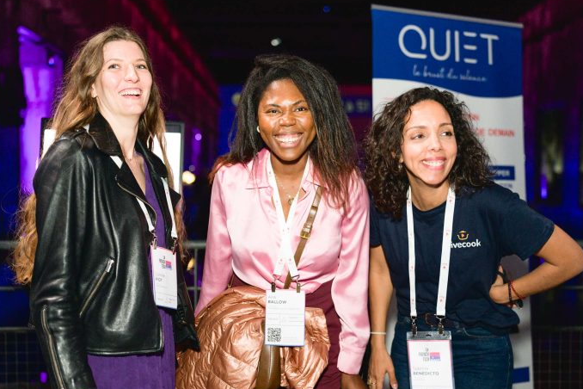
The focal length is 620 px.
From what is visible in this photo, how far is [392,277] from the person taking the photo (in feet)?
7.95

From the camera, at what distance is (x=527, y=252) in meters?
2.18

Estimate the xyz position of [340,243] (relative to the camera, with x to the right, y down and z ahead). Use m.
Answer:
(0.18, 0.18, 2.26)

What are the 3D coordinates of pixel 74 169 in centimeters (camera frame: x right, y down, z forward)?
(-58, -7, 165)

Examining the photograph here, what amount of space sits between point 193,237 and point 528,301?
31.6ft

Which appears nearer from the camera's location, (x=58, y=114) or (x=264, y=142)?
(x=58, y=114)

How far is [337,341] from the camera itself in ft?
7.43

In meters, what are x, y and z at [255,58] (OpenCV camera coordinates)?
(-0.14, -0.52, 2.37)

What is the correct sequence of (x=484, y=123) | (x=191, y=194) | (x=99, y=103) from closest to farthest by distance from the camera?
(x=99, y=103), (x=484, y=123), (x=191, y=194)

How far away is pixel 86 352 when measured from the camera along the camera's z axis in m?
1.65

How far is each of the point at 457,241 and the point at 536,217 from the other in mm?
277

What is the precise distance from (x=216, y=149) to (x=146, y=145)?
768 inches

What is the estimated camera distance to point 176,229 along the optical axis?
2076mm

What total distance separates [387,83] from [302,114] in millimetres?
1492

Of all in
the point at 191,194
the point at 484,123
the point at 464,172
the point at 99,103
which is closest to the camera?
the point at 99,103

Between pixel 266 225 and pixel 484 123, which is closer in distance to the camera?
pixel 266 225

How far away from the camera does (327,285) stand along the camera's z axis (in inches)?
89.6

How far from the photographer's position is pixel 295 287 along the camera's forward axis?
86.5 inches

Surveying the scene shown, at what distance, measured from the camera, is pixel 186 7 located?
1162 centimetres

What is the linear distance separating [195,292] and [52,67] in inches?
186

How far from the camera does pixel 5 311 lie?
689cm

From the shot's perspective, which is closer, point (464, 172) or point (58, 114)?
point (58, 114)

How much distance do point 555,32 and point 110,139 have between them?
1193 centimetres
